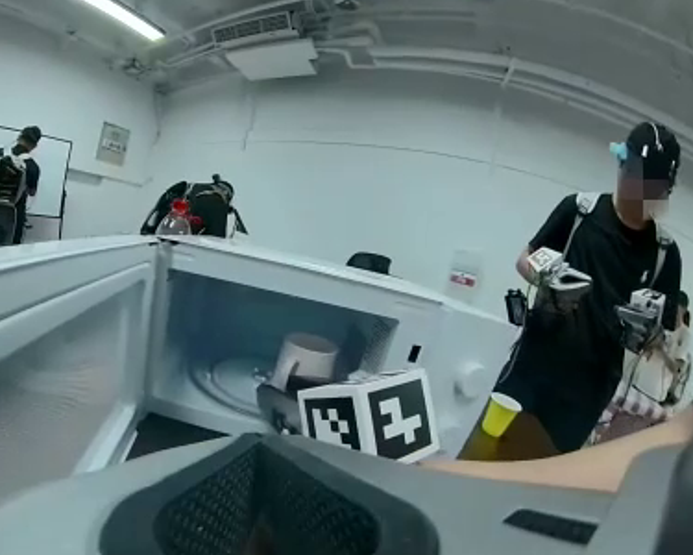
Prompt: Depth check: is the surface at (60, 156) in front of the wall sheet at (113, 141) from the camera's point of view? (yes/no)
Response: Yes.

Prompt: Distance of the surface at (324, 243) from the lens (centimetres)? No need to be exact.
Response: ~283 cm.

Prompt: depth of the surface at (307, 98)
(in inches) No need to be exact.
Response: ~113 in.

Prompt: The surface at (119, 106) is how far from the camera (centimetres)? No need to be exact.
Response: ~266 cm.

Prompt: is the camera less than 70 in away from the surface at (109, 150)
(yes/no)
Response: No.

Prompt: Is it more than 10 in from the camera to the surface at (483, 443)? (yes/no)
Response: Yes.

